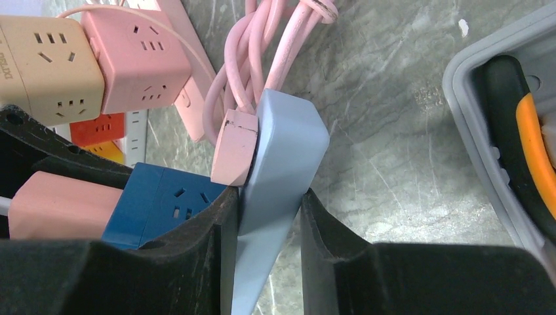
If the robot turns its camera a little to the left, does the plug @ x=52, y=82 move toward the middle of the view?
yes
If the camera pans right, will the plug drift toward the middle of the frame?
no
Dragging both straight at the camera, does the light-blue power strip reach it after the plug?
no
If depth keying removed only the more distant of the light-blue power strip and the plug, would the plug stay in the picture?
no
